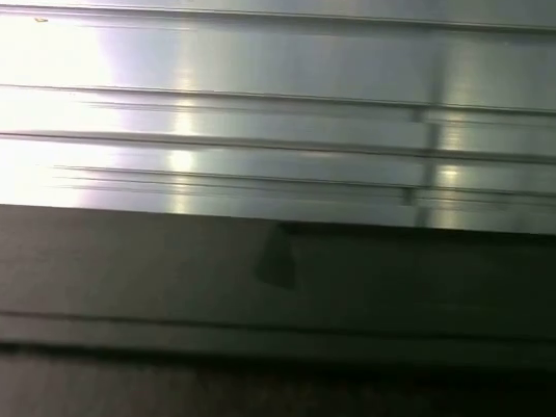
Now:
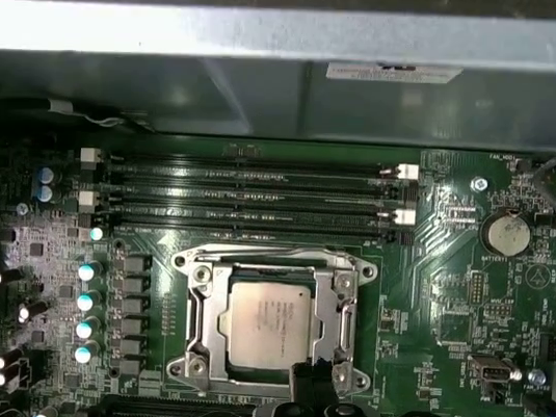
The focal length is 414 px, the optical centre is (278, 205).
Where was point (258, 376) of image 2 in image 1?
out of view
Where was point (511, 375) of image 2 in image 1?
out of view
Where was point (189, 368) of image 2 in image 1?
out of view
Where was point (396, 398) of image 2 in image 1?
out of view
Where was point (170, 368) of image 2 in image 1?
out of view
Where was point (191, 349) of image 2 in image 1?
out of view
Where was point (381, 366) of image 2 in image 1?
out of view
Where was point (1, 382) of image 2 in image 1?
out of view
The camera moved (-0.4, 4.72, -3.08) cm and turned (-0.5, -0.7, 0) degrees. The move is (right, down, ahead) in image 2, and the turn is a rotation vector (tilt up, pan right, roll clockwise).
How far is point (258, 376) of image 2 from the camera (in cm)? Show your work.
Match in image 1: out of view, so can't triangulate
Depth by eye ~ 20.6 cm
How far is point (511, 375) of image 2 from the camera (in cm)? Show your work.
Match in image 1: out of view, so can't triangulate
Depth by eye ~ 19.2 cm
